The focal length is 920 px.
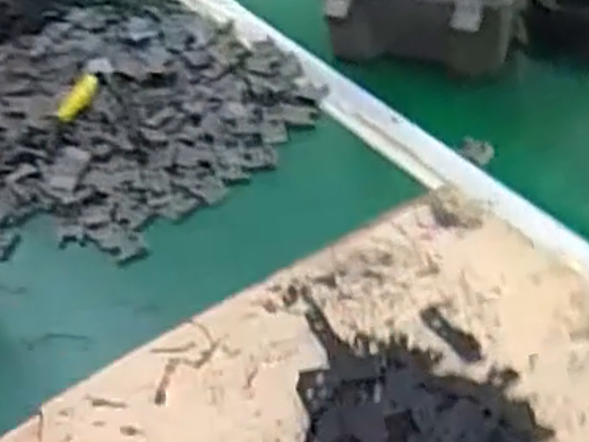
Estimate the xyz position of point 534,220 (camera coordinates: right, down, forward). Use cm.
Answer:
(17.3, 0.0, 65.2)

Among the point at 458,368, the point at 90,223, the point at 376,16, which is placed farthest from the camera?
the point at 376,16

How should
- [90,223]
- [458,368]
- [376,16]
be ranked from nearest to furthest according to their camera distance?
[458,368], [90,223], [376,16]

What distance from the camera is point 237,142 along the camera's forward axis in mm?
778

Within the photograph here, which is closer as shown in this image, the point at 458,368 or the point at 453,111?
the point at 458,368

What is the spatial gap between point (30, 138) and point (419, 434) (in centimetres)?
46.1

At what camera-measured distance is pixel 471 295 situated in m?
0.61

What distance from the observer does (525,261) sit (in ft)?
2.03

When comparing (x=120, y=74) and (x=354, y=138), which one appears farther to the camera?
(x=120, y=74)

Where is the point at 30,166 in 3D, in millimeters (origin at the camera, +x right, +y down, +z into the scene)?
(-221, -46, 782)

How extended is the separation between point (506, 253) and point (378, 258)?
0.09 meters

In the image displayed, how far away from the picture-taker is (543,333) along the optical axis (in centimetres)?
57.4

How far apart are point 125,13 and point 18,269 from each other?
14.37 inches

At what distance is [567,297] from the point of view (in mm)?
589

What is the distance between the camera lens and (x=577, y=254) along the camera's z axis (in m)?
0.62

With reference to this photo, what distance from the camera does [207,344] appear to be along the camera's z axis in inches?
23.61

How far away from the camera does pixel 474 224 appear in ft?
2.16

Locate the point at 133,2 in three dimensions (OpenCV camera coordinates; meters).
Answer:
(-0.177, -0.241, 1.013)

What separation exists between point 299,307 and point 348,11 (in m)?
0.30

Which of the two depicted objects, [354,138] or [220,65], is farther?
[220,65]

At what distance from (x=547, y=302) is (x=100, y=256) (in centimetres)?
33.6

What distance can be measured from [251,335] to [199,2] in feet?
1.63

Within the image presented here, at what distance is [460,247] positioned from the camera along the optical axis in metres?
0.65
